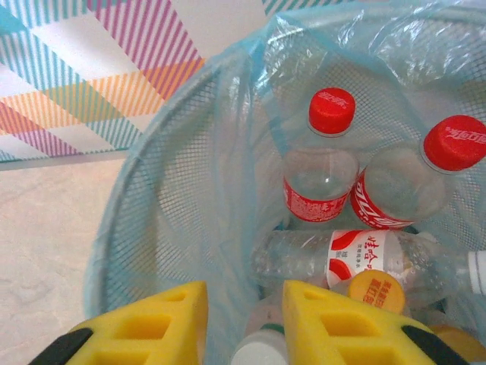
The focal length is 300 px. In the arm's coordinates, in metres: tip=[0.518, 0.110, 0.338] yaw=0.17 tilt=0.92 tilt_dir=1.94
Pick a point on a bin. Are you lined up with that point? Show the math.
Bin: at (163, 182)
Where the gripper would land, going straight down: (309, 315)
Error right in the image ≈ -0.067 m
Error up in the image ≈ 0.073 m
Image right, in the arm's axes = (cos(yaw), sin(yaw)) = (cos(0.17), sin(0.17)) = (0.986, 0.169)
Image up, in the arm's axes = (-sin(yaw), cos(yaw)) = (-0.169, 0.986)
Move = error right · image right + error up · image up = -0.067 · (0.986, 0.169) + 0.073 · (-0.169, 0.986) = (-0.078, 0.061) m
Goal = tip + move = (0.518, 0.110) + (-0.078, 0.061) = (0.440, 0.171) m
Distance to move = √((-0.078)² + 0.061²) = 0.099 m
Lined up (within 0.02 m)? 0.099 ≥ 0.02, so no
